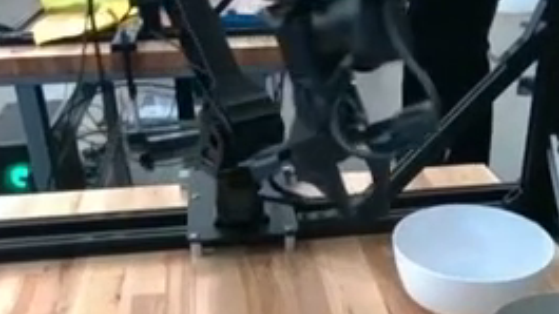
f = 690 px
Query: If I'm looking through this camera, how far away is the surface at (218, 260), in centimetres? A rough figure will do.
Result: 79
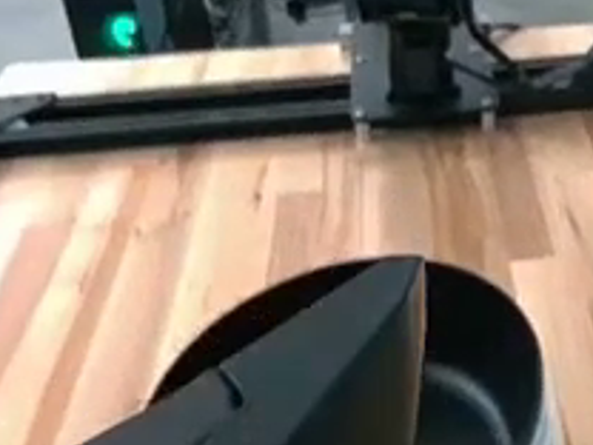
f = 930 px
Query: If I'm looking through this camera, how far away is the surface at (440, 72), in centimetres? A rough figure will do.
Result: 80
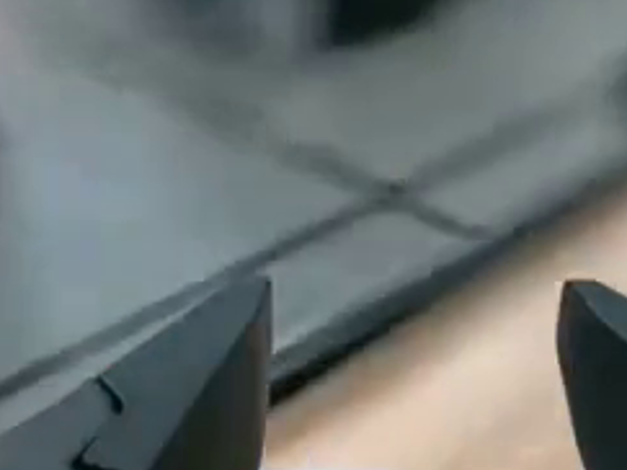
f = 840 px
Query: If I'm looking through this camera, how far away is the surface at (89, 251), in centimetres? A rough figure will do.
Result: 240
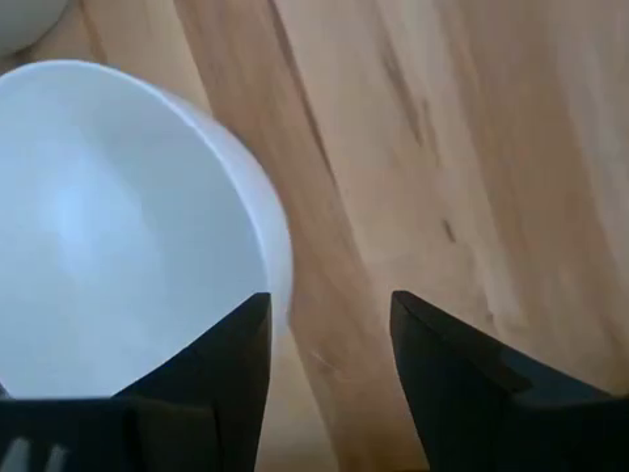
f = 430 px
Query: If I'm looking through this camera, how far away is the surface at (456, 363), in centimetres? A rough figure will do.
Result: 7
